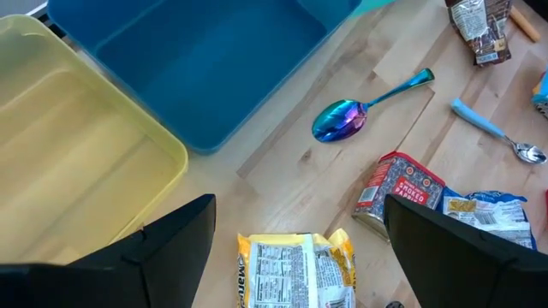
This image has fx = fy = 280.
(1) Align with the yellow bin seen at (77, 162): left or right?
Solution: Left, I think.
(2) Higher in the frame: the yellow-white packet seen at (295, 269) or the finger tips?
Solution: In the frame, the finger tips appear higher than the yellow-white packet seen at (295, 269).
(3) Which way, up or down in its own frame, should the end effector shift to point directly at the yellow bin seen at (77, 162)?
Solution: It's down in the gripper's frame.
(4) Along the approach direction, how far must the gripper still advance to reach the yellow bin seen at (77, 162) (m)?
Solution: Around 0.15 meters to go.
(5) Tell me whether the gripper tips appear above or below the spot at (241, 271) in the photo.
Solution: The gripper tips appear above the spot at (241, 271) in the photo.
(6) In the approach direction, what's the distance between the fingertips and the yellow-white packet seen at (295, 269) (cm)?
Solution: Around 10 centimeters forward.
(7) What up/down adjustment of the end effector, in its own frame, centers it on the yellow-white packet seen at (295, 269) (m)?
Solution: You'd move 0.13 meters down.
